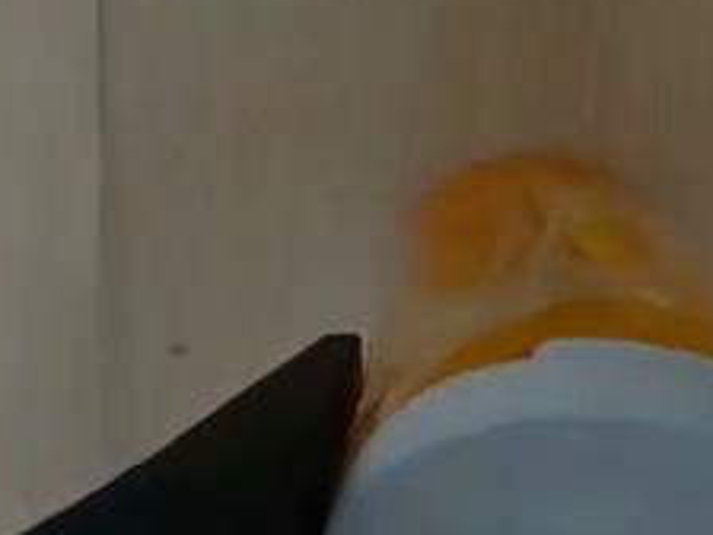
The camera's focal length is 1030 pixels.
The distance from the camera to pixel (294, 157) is 0.15 m.
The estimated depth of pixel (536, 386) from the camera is 0.08 m.
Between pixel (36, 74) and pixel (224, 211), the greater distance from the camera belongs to pixel (36, 74).
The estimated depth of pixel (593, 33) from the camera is 0.14 m.
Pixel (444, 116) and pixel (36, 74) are 0.09 m apart.
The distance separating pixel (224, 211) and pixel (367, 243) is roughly 0.02 m.
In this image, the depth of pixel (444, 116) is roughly 0.15 m.
